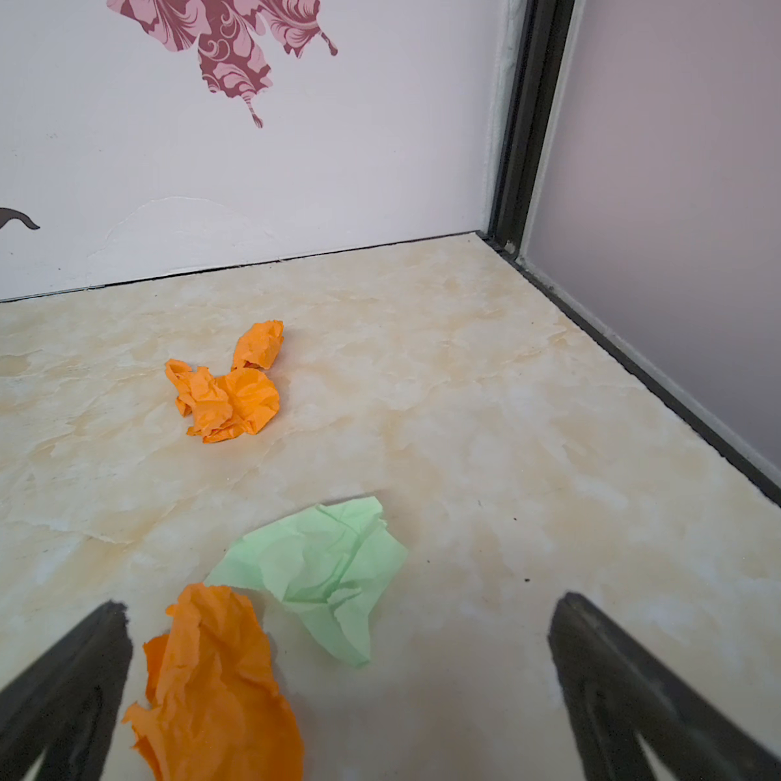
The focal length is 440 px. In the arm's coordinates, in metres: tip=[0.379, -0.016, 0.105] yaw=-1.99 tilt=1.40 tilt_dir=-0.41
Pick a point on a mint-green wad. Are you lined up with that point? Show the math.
Mint-green wad: at (320, 569)
Spot straight below the gripper: (350, 762)
Error right in the picture ≈ -0.011 m
Error up in the picture ≈ 0.056 m
Picture right, in the arm's axes = (cos(yaw), sin(yaw)) = (cos(-1.99), sin(-1.99)) = (-0.407, -0.913)
Picture up, in the arm's axes = (-sin(yaw), cos(yaw)) = (0.913, -0.407)
Move = error right × picture right + error up × picture up = -0.011 × (-0.407, -0.913) + 0.056 × (0.913, -0.407) = (0.056, -0.013) m
New position = tip + move = (0.379, -0.016) + (0.056, -0.013) = (0.435, -0.029) m
Distance to move = √(0.056² + (-0.013)²) = 0.057 m
Lined up (within 0.02 m)? 0.057 ≥ 0.02, so no
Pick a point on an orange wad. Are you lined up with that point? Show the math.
Orange wad: at (217, 684)
Spot straight below the gripper: (350, 762)
Error right in the picture ≈ -0.046 m
Error up in the picture ≈ 0.017 m
Picture right, in the arm's axes = (cos(yaw), sin(yaw)) = (cos(-1.99), sin(-1.99)) = (-0.407, -0.913)
Picture up, in the arm's axes = (-sin(yaw), cos(yaw)) = (0.913, -0.407)
Move = error right × picture right + error up × picture up = -0.046 × (-0.407, -0.913) + 0.017 × (0.913, -0.407) = (0.034, 0.035) m
New position = tip + move = (0.379, -0.016) + (0.034, 0.035) = (0.413, 0.019) m
Distance to move = √(0.034² + 0.035²) = 0.049 m
Lined up (within 0.02 m)? 0.049 ≥ 0.02, so no
